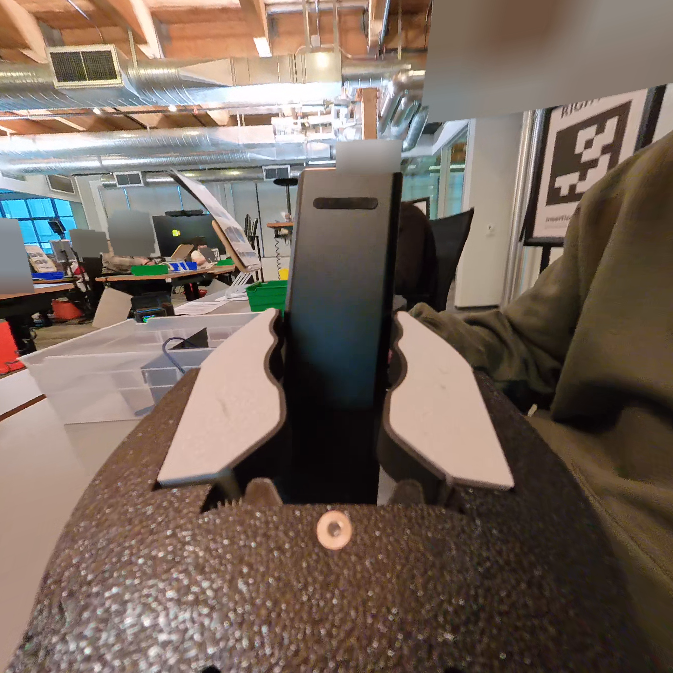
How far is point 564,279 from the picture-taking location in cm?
32.5

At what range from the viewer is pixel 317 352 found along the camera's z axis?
0.125 m

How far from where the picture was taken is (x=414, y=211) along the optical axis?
1093 mm

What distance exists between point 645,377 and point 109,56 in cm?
449.6

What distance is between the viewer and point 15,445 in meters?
0.348

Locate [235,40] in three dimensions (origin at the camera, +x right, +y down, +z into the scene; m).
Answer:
(-1.194, -3.511, 3.345)

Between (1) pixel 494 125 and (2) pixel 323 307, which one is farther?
(1) pixel 494 125

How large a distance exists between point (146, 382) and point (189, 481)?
37.5 cm

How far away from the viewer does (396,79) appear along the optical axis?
2.852 metres

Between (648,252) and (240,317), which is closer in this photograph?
(648,252)

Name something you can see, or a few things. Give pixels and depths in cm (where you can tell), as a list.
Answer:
- green bin [267,293]: 82.1 cm
- clear plastic bin [109,357]
- black USB hub [342,273]: 12.4 cm
- olive sleeve [600,327]: 25.6 cm

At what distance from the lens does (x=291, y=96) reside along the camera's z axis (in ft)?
10.632

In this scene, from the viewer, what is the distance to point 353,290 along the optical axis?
0.406 feet

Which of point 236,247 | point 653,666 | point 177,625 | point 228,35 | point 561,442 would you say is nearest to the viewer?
point 177,625

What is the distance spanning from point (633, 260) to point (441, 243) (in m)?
1.109

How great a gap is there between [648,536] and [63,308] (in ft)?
20.602

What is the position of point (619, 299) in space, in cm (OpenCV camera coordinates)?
(24.5, -3.2, 24.5)

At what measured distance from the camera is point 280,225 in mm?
2811
